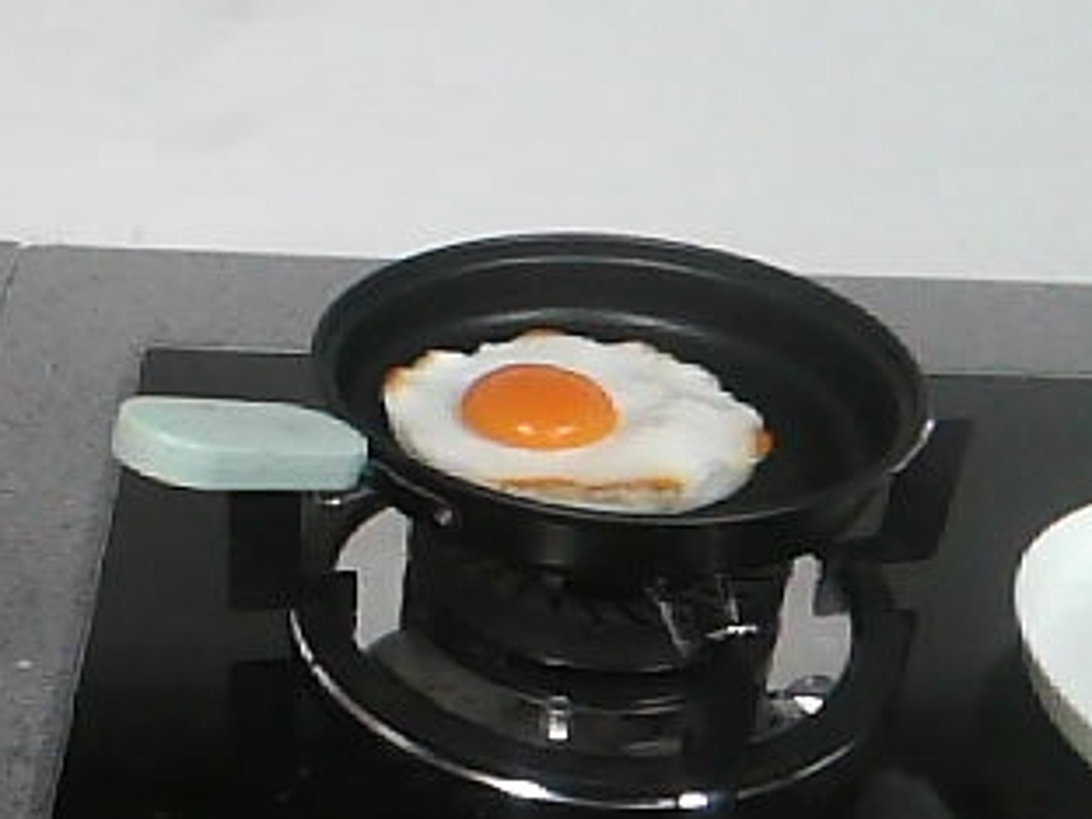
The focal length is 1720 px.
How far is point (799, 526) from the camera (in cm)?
41.4
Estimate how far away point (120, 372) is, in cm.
63.3
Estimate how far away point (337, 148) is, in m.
0.703
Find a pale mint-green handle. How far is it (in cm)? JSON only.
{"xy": [187, 442], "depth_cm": 36.1}
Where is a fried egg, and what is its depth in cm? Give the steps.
Pixel: (561, 418)
Opposite edges: (382, 396), (767, 444)
Size in pixels = √((767 − 382)² + (444 − 396)²) = 388 px
Real size ≈ 10.6 cm
Distance from the camera = focal length × real size / size in pixels = 1720 × 10.6 / 388 = 47.0 cm
